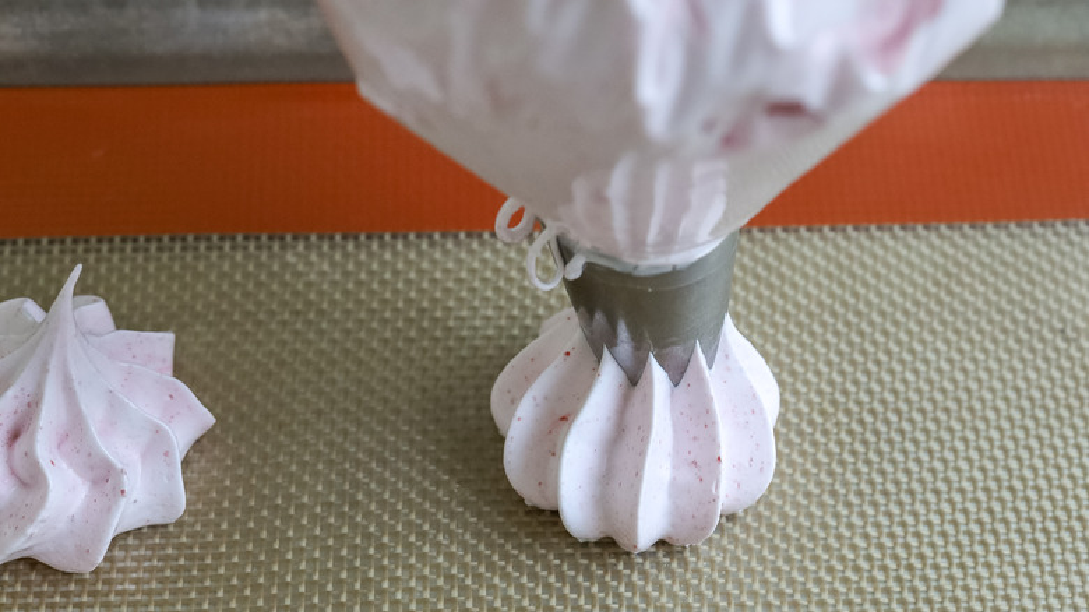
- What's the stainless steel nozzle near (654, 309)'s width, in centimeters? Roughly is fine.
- 2 centimeters.
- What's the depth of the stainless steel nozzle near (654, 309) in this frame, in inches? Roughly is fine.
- 10 inches.
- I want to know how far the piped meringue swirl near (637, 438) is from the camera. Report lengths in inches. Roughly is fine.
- 11 inches.
